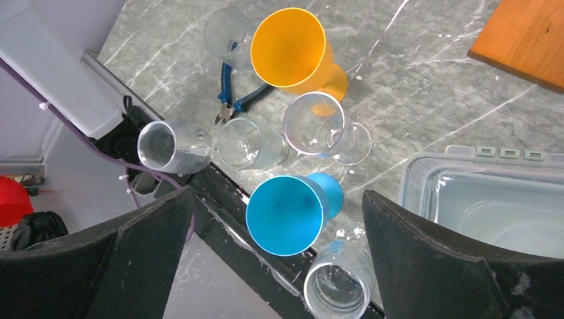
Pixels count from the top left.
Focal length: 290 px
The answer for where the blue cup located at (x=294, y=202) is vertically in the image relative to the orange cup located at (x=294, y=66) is down.
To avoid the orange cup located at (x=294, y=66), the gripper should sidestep left.
